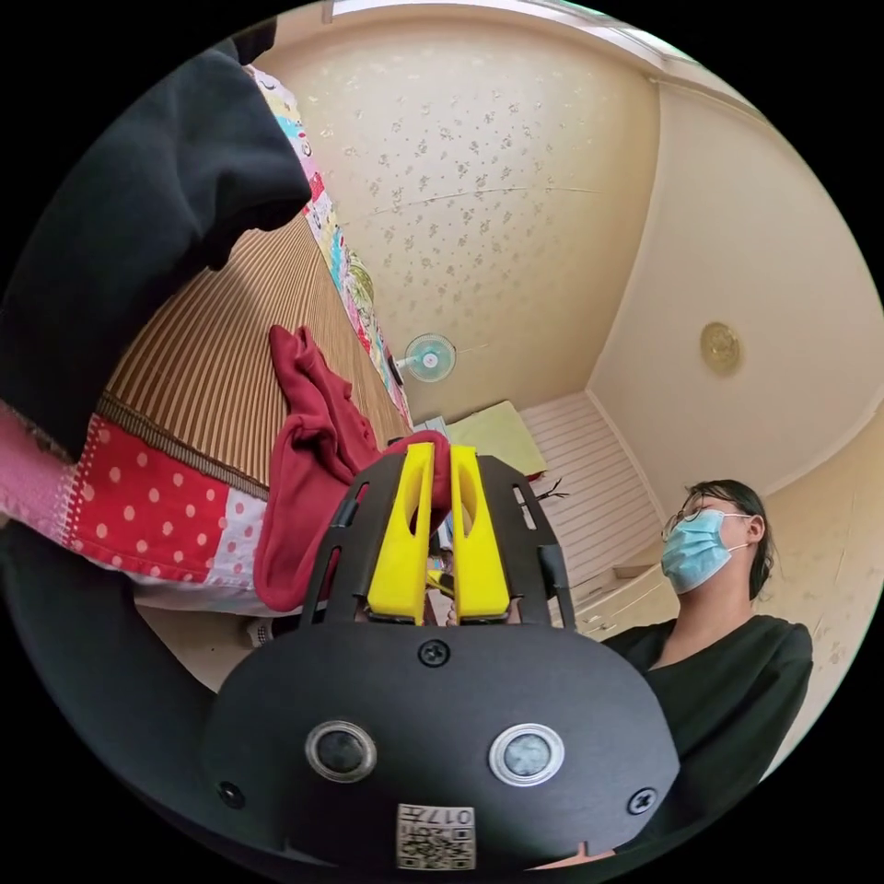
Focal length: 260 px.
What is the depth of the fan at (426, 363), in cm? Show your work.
Real span ≈ 43.6 cm
Opposite edges: (413, 338), (435, 381)
Span in the image = √((435 − 413)² + (381 − 338)²) = 48 px
Distance from the camera = focal length × real span ÷ span in the image = 260 × 43.6 ÷ 48 = 236.2 cm
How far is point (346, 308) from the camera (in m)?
1.130
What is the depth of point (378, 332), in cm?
209.6
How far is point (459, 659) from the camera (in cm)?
4.5
